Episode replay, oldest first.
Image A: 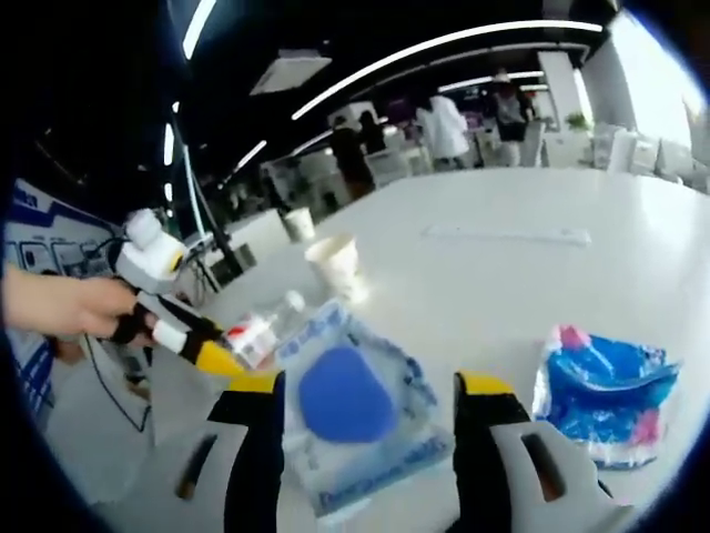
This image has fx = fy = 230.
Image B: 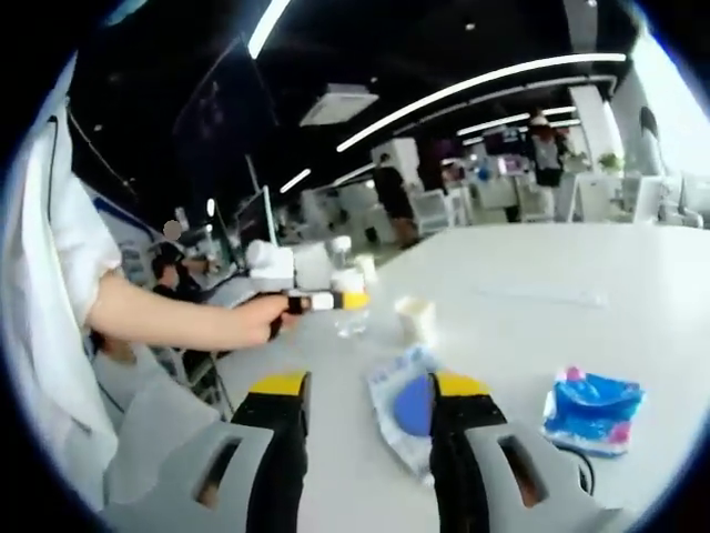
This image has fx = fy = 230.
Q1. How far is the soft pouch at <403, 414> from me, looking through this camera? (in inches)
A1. 10.0 inches.

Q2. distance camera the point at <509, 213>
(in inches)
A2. 135.2 inches.

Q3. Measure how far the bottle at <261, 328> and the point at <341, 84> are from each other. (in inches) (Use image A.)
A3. 180.3 inches.

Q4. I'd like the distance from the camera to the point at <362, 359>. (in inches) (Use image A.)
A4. 8.2 inches.

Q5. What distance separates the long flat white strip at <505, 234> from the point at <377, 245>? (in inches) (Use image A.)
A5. 9.3 inches.

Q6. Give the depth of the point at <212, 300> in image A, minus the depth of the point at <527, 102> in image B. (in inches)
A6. -100.2 inches.

